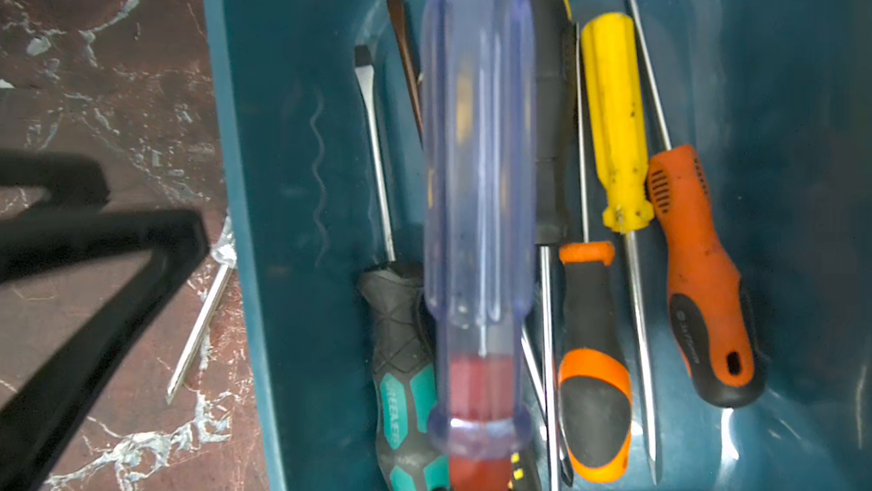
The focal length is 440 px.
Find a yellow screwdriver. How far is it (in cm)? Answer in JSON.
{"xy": [611, 67], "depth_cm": 14.8}
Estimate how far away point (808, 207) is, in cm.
12.5
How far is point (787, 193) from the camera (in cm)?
13.3
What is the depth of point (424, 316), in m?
0.168
